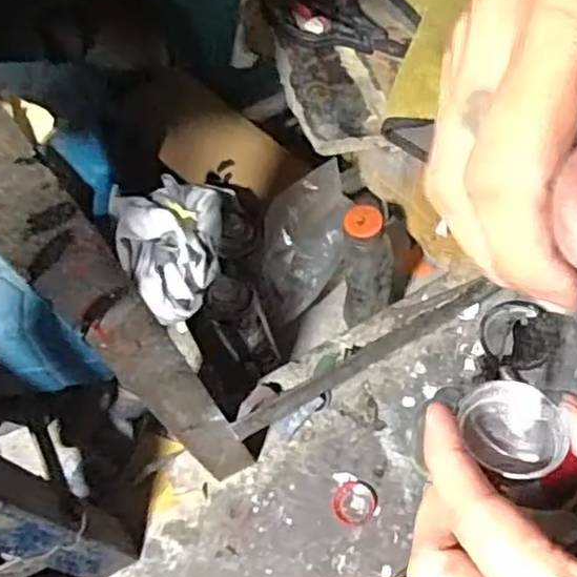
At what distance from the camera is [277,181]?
0.83 meters

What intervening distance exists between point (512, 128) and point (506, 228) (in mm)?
22

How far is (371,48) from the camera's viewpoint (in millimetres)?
582

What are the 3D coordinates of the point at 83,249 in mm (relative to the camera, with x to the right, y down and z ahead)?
(-110, -19, 396)

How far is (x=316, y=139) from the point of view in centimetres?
55.2

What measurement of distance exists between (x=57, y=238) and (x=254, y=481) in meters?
0.47

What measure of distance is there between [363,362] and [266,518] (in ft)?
0.70

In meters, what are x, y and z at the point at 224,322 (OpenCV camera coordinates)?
(-0.060, 0.035, 0.686)

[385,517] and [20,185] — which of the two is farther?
[385,517]

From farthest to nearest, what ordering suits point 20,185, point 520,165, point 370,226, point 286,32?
point 370,226, point 286,32, point 20,185, point 520,165

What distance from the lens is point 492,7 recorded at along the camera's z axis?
0.17 meters

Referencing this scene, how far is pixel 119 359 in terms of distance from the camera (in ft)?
1.61

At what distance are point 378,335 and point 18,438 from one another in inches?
14.83

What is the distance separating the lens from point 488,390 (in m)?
0.24

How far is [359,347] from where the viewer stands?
719 millimetres

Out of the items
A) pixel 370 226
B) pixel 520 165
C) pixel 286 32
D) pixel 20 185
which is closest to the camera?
pixel 520 165

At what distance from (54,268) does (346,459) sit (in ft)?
1.53

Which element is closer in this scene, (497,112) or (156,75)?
(497,112)

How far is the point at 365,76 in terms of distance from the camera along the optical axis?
57.3 centimetres

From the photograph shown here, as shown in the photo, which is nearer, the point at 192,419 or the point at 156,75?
the point at 192,419

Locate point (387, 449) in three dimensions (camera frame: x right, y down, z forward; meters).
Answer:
(0.116, 0.189, 0.768)

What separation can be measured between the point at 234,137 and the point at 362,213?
25.6cm

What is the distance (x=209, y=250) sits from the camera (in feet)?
2.36
